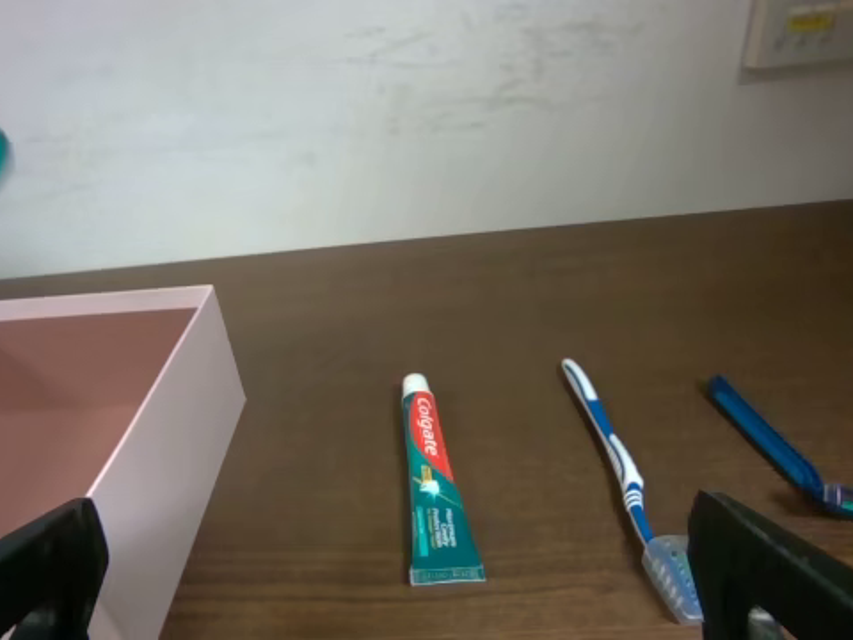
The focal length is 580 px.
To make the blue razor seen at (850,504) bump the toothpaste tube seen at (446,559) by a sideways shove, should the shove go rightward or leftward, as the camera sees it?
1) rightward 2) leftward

2

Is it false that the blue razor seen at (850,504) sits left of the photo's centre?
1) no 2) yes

2

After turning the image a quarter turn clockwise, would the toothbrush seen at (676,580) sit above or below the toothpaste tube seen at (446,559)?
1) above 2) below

2

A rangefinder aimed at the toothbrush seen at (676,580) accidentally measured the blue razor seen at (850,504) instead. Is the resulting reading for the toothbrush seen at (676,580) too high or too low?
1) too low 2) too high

2

